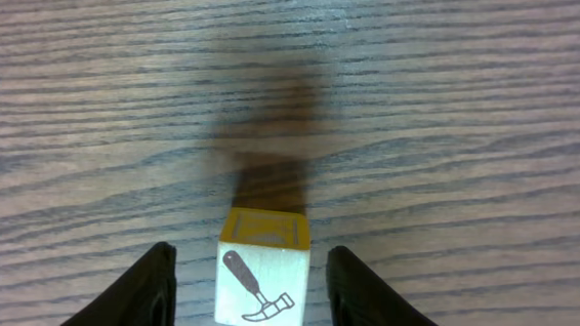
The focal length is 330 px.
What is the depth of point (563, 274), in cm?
13.3
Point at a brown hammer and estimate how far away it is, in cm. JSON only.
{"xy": [275, 307], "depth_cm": 10.7}
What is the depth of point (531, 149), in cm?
12.5
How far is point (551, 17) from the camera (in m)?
0.116
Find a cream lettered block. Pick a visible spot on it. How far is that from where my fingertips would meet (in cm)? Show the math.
Where the fingertips would meet: pixel (260, 262), depth ≈ 9.5 cm
Cream lettered block: pixel (262, 259), depth ≈ 10.5 cm
Forward = object depth − fingertip depth = 10.5 − 9.5 = 1.0 cm
Right of the fingertips ≈ 0.1 cm
Down from the fingertips ≈ 0.3 cm
Distance = √(forward² + right² + down²) = √(1.0² + 0.1² + 0.3²) = 1.0 cm
